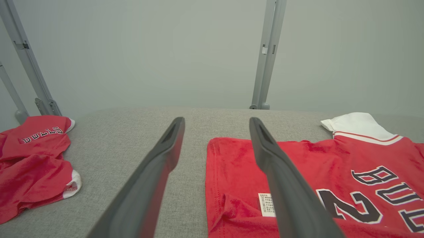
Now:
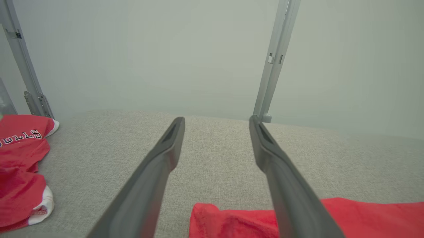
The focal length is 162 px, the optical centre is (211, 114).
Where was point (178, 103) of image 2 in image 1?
[180, 99]
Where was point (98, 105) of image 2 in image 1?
[105, 106]
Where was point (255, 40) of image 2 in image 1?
[248, 32]
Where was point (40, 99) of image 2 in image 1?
[51, 104]
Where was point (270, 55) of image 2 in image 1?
[263, 46]
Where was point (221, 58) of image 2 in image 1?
[216, 52]
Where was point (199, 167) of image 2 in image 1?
[200, 147]
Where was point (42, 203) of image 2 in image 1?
[73, 181]
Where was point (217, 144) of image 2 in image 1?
[216, 129]
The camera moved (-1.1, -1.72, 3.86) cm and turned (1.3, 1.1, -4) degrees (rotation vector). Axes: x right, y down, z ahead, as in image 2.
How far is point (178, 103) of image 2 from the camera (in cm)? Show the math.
Match in image 1: (180, 99)
Lens distortion: small
Without the rotation = (180, 99) rotated by (-1.3, -1.1, 4) degrees = (178, 100)
Parallax in y = 100 - 103 = -3 px, too small to triangulate
Estimated depth ≈ 71.1 cm
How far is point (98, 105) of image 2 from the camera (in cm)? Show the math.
Match in image 1: (105, 106)
Lens distortion: small
Without the rotation = (105, 106) rotated by (-1.3, -1.1, 4) degrees = (101, 102)
Parallax in x = 101 - 98 = 3 px, too small to triangulate
Estimated depth ≈ 73.0 cm
